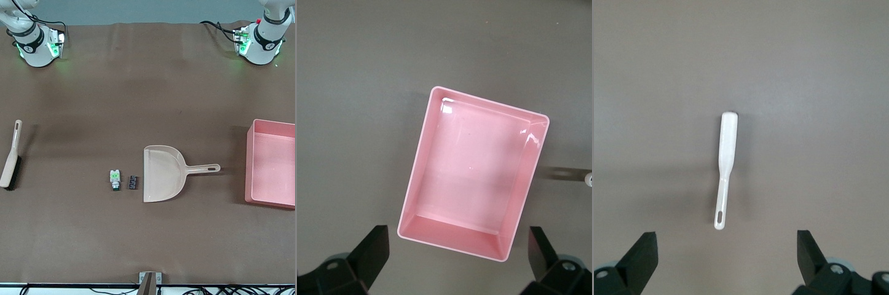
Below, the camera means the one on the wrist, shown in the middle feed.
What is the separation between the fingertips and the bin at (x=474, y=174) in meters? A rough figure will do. 0.42
